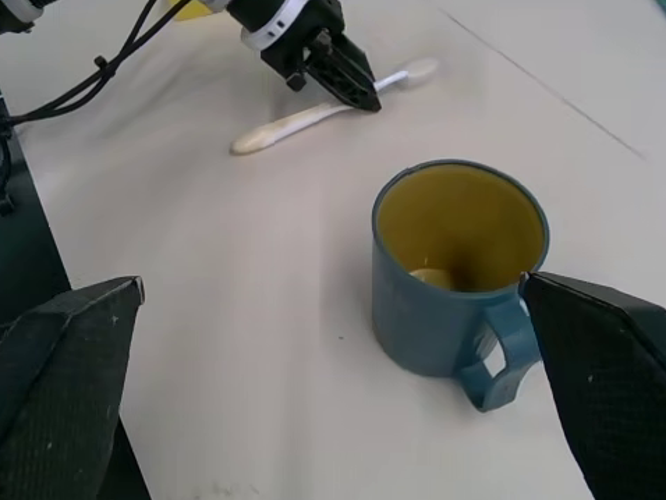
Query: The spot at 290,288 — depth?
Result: about 34.6 cm
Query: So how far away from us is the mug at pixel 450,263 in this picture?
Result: about 31.1 cm
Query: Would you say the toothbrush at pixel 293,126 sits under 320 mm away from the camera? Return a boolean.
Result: false
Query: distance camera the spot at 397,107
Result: about 44.2 cm
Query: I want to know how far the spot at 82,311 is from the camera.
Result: about 7.6 cm
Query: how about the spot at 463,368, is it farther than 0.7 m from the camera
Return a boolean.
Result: false
